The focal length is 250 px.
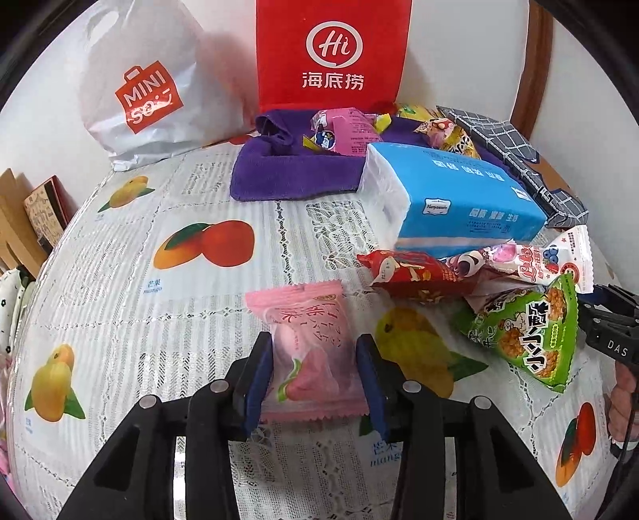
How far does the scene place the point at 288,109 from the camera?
1.039ft

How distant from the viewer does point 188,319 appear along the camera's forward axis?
133 mm

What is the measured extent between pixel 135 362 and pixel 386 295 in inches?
6.33

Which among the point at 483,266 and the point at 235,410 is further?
the point at 483,266

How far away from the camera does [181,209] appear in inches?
7.92

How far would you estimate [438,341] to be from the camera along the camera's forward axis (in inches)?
5.07

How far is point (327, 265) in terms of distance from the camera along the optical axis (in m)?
0.164

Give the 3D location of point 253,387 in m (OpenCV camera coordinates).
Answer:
(-0.021, 0.036, 0.075)

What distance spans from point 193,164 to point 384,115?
0.802ft

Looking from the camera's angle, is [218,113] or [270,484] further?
[218,113]

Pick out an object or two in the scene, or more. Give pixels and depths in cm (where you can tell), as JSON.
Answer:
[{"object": "pink snack packet", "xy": [309, 352], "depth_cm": 10.2}, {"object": "white packet", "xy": [538, 260]}, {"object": "red Hi paper bag", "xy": [333, 55]}, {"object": "red packet", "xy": [415, 275], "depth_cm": 11.4}, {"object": "fruit-print tablecloth", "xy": [167, 280], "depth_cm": 15.1}, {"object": "white Miniso bag", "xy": [147, 83]}]

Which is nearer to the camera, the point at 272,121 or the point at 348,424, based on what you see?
the point at 348,424

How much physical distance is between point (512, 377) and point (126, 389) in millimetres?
233

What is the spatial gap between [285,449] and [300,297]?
74 mm

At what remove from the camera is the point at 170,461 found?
4.7 cm

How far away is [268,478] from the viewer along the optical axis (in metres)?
0.080

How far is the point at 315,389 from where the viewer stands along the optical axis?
95 millimetres

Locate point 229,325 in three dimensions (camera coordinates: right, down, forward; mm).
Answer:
(-49, 27, 133)
